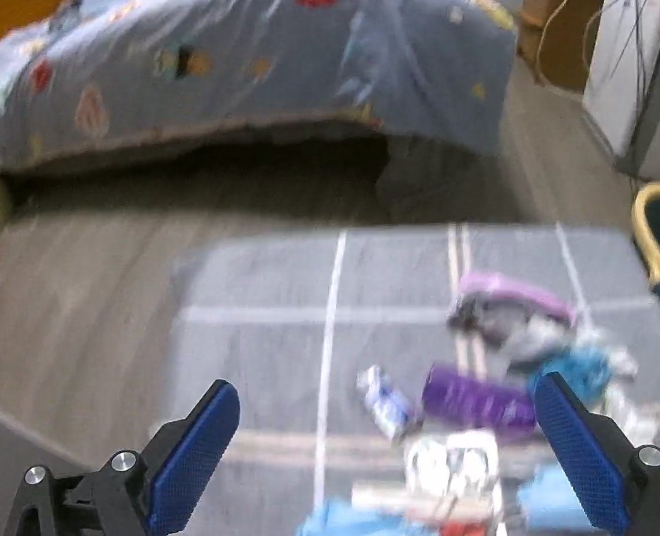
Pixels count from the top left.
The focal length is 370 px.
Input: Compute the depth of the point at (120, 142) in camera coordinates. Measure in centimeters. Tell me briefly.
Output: From the viewpoint of this photo, the point at (120, 142) is 80.7cm away.
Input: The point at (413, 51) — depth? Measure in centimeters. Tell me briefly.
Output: From the lens, the point at (413, 51) is about 51.6cm away.
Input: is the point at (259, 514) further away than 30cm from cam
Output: No
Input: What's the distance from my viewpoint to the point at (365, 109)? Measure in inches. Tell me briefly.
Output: The range from the camera to the point at (365, 109) is 23.1in.
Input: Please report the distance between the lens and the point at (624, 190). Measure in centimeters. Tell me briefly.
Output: From where the picture was taken, the point at (624, 190) is about 74.3cm away.
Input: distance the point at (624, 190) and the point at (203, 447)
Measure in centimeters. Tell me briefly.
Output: As the crow flies, the point at (624, 190) to the point at (203, 447) is 107.8cm.
